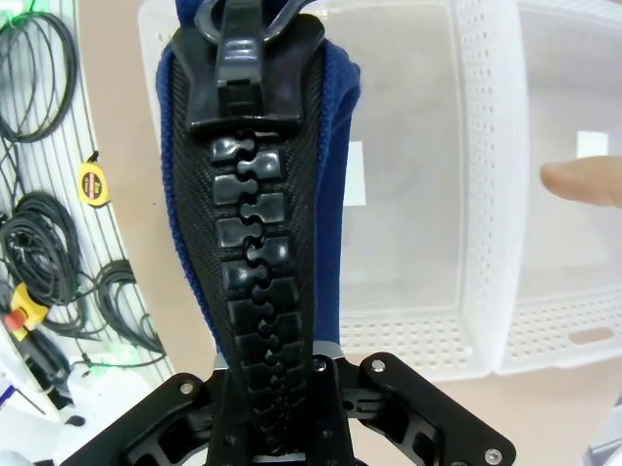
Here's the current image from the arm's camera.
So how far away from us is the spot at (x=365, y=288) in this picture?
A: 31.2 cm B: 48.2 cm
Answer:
A
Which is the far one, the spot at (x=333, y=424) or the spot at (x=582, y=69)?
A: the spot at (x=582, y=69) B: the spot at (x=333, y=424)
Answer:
A
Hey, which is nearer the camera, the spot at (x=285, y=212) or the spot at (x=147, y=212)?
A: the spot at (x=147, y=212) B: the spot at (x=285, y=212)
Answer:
B
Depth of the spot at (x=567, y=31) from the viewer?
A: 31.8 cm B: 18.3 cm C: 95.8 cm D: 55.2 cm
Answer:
B
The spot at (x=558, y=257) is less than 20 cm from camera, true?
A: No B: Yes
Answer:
A
